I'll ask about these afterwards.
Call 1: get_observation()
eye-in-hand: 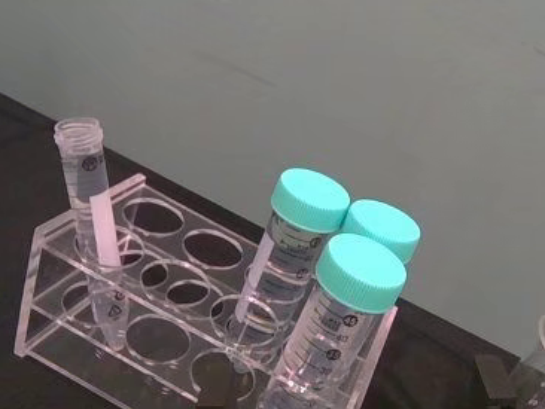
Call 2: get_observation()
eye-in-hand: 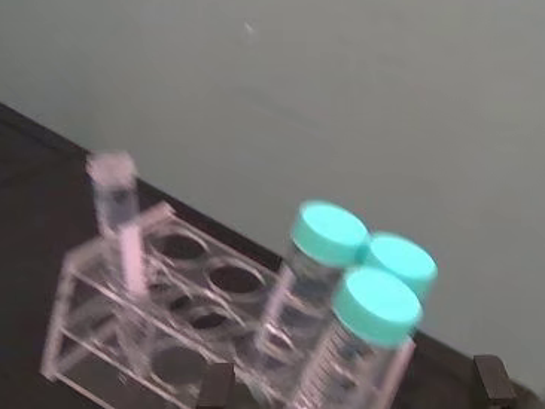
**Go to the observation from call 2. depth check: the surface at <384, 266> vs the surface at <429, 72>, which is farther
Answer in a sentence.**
As for the surface at <384, 266> and the surface at <429, 72>, the farther away is the surface at <429, 72>.

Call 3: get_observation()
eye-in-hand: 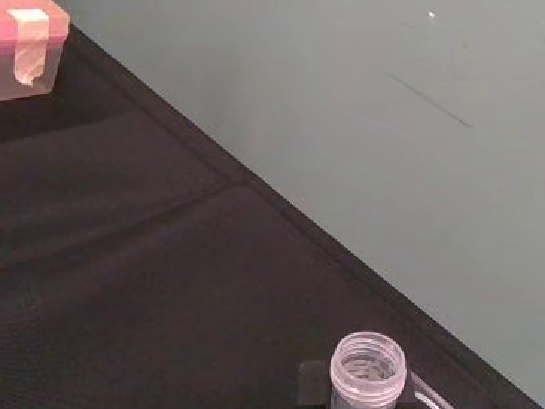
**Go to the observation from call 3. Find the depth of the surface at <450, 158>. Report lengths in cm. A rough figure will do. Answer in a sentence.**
The surface at <450, 158> sits 69 centimeters from the camera.

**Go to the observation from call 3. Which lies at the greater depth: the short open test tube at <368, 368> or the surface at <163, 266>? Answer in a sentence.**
Out of the short open test tube at <368, 368> and the surface at <163, 266>, the one further from the camera is the surface at <163, 266>.

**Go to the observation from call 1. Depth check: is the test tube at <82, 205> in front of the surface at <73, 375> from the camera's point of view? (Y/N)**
Y

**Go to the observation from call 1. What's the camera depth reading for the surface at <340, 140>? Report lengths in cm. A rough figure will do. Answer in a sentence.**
The camera sees the surface at <340, 140> at a depth of 79 centimeters.

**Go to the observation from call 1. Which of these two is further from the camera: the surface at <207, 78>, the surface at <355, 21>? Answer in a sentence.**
Checking the surface at <207, 78> against the surface at <355, 21>, the farther from the camera turns out to be the surface at <207, 78>.

